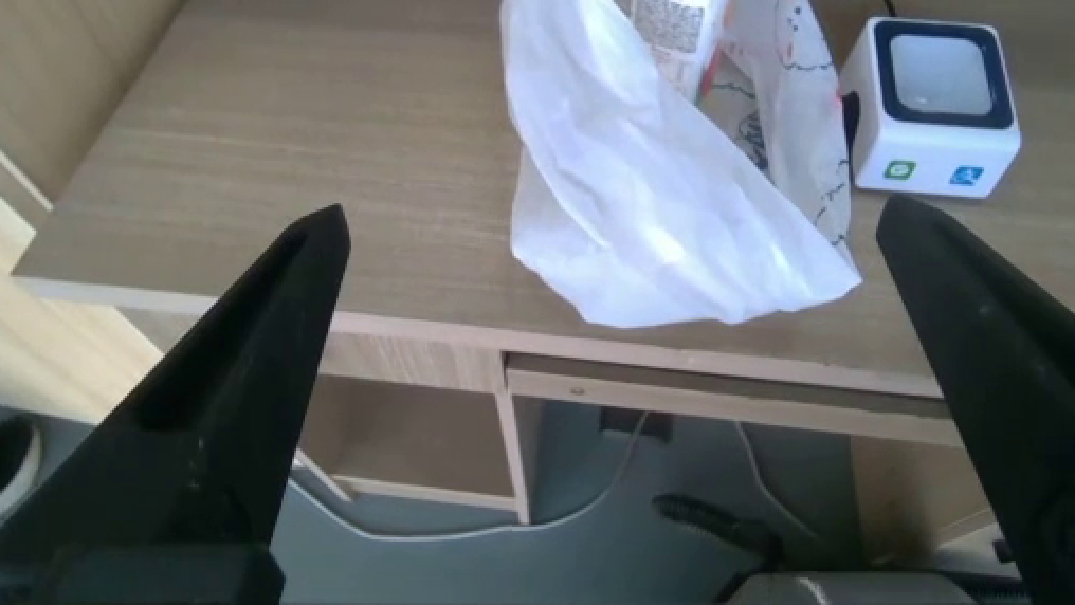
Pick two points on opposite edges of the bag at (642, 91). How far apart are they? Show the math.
Physical size ≈ 21.8 cm
Edges: (508, 99), (836, 80)
Size in the image = √((836 − 508)² + (99 − 80)²) = 329 px
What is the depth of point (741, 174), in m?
0.40
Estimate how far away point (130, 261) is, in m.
0.46
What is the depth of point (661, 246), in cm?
39.4
